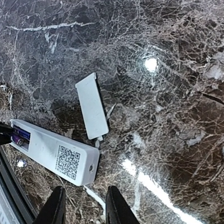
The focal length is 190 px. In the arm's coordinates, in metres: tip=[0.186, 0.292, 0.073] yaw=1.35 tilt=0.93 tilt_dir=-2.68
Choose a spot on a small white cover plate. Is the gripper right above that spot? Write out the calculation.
Small white cover plate: pixel (92, 105)
Where the gripper would land: (139, 175)
Gap right in the image ≈ -0.045 m
Gap up in the image ≈ 0.062 m
Image right, in the arm's axes = (cos(yaw), sin(yaw)) = (cos(1.35), sin(1.35)) = (0.219, 0.976)
Image up, in the arm's axes = (-sin(yaw), cos(yaw)) = (-0.976, 0.219)
Move = gap right × image right + gap up × image up = -0.045 × (0.219, 0.976) + 0.062 × (-0.976, 0.219) = (-0.070, -0.030) m
Target = tip + move = (0.186, 0.292) + (-0.070, -0.030) = (0.116, 0.262) m
Length of the move = √((-0.070)² + (-0.030)²) = 0.076 m
Lined up (within 0.02 m)? 0.076 ≥ 0.02, so no
